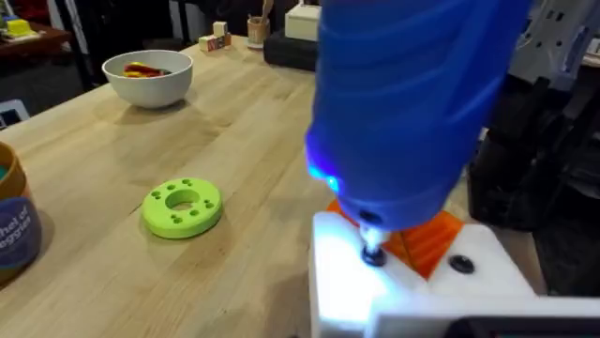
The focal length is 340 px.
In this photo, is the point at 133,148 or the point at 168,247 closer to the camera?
the point at 168,247

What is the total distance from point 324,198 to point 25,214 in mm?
312

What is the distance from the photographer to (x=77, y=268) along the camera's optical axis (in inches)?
13.23

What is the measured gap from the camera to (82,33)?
2.512 m

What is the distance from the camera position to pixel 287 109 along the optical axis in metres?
0.647

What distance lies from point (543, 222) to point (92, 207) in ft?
1.785

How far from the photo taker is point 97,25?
2.476 metres

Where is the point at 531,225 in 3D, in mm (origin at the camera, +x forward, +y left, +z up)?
(406, -278, -63)

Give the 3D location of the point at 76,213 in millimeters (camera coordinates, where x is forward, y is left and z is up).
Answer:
(398, 258, -48)

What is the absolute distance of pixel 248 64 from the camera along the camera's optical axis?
843 mm

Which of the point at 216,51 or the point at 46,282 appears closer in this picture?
the point at 46,282

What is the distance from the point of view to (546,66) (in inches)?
13.92

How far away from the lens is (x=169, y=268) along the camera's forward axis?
34.2 centimetres

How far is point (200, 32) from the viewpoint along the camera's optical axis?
3050 mm

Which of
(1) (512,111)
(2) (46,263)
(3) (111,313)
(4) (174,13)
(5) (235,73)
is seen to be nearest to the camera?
(3) (111,313)

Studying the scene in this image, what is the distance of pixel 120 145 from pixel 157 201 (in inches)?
7.37

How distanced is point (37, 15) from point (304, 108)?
3.469 metres

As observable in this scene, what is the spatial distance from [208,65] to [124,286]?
629 millimetres

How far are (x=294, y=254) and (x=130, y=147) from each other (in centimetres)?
31.8

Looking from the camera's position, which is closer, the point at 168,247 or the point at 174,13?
the point at 168,247

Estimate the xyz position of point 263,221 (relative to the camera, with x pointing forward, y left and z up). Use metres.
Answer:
(0.402, 0.039, -0.057)

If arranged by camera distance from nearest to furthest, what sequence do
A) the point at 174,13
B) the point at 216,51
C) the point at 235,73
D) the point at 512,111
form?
the point at 512,111 < the point at 235,73 < the point at 216,51 < the point at 174,13

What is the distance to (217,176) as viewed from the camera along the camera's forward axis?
0.468 m
